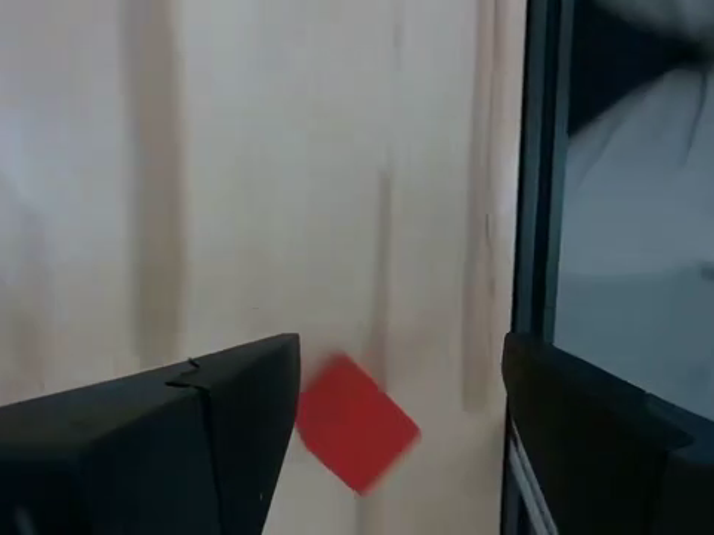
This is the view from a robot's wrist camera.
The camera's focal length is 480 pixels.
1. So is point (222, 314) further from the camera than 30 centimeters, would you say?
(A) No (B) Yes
A
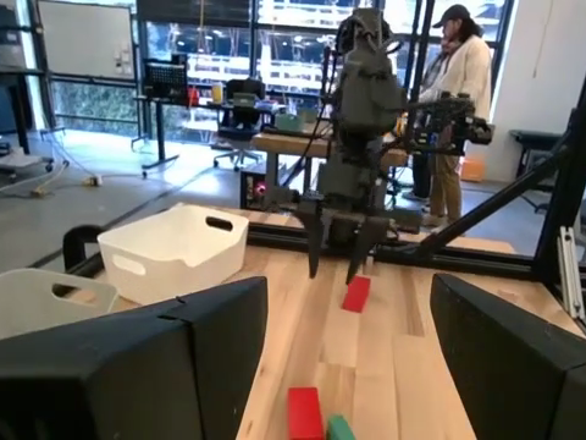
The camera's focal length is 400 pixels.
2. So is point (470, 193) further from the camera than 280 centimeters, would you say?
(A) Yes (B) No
A
